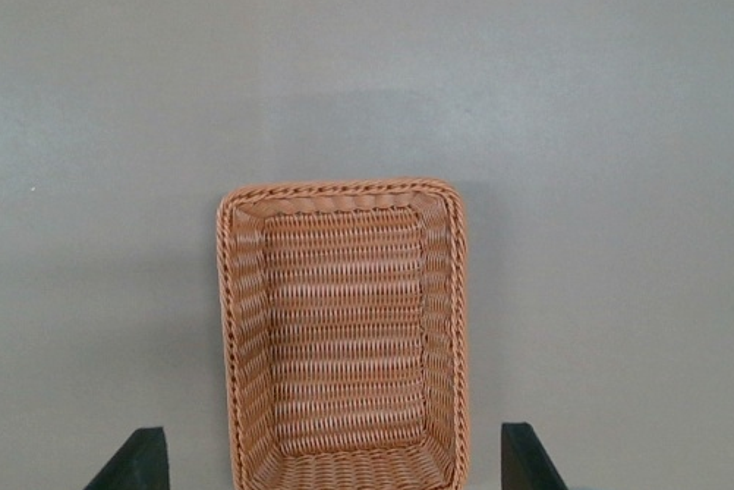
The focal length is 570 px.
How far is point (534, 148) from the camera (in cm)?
61.1
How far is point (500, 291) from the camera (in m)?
0.627
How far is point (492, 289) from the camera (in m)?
0.626
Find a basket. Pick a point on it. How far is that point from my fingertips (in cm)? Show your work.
Where the fingertips would meet: pixel (335, 434), depth ≈ 16.4 cm
Basket: pixel (342, 273), depth ≈ 61.7 cm
Forward = object depth − fingertip depth = 61.7 − 16.4 = 45.3 cm
Right of the fingertips ≈ -2.2 cm
Down from the fingertips ≈ -1.1 cm
Straight-line distance = √(forward² + right² + down²) = √(45.3² + (-2.2)² + (-1.1)²) = 45.4 cm
